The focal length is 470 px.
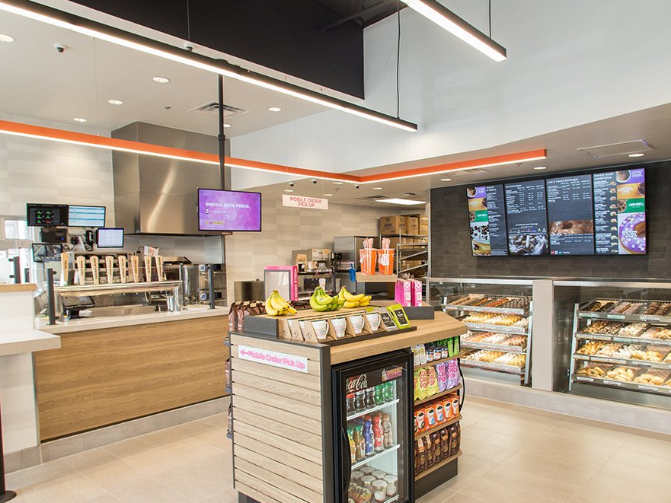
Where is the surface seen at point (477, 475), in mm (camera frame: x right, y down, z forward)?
(1134, 1777, 3518)

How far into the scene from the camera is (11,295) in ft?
13.2

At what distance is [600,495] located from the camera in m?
3.10

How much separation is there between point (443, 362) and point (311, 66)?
4175 millimetres

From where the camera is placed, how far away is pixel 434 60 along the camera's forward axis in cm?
581

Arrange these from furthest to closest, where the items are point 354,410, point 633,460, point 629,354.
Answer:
point 629,354 > point 633,460 > point 354,410

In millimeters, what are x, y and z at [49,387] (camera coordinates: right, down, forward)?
(-2468, 1203, 4213)

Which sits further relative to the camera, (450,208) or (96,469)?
(450,208)

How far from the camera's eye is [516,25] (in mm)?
4924

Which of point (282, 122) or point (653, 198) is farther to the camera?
point (282, 122)

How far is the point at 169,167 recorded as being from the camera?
857 cm

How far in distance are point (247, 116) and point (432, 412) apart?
602 cm

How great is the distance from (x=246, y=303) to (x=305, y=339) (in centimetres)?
87

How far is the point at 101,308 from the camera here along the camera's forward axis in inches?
218

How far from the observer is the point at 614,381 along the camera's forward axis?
15.9 ft

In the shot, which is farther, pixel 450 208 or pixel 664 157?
pixel 450 208

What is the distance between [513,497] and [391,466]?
927 mm

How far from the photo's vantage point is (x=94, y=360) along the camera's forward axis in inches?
176

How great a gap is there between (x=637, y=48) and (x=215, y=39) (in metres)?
3.94

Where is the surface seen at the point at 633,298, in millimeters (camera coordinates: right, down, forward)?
(3362, 535, 5030)

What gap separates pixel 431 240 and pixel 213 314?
12.3 ft

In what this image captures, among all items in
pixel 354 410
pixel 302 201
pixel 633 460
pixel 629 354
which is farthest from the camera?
pixel 302 201

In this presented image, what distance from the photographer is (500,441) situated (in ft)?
13.8
